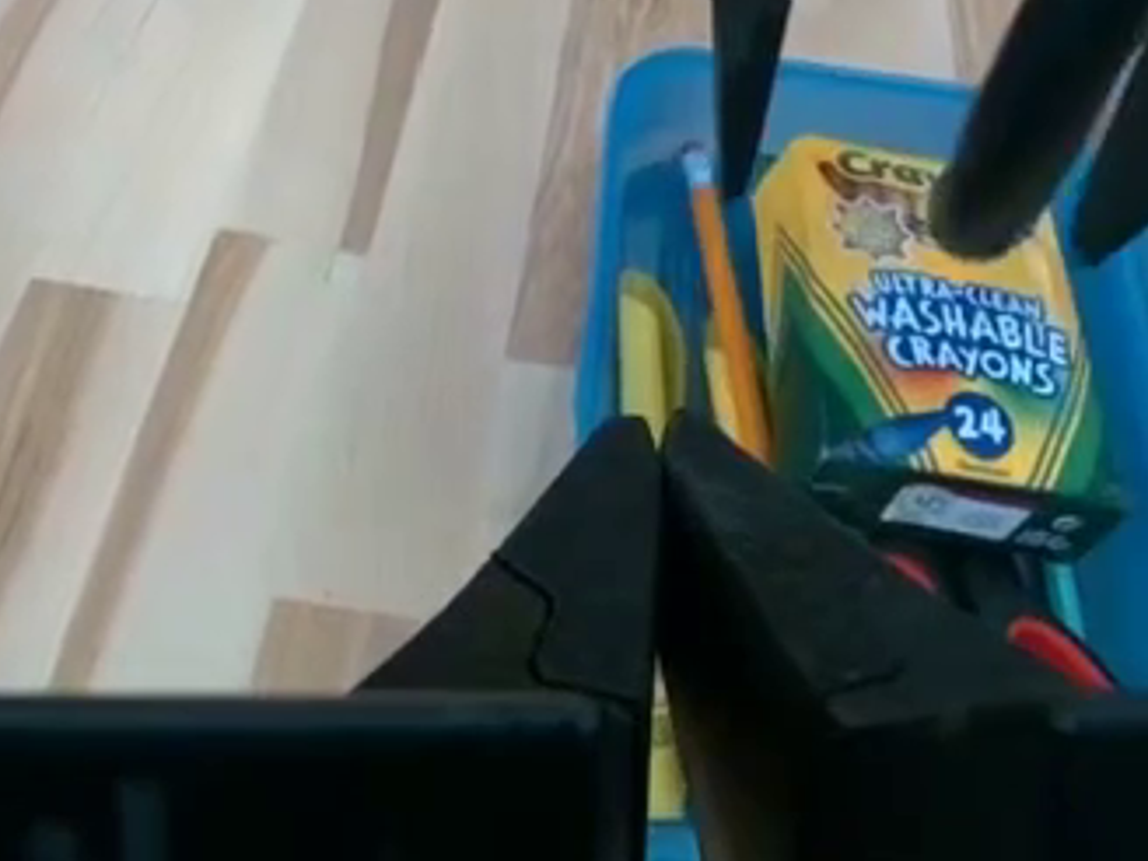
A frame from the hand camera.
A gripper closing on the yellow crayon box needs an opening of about 2.9 inches.
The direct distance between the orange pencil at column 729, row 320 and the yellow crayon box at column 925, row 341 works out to 2.0 inches.
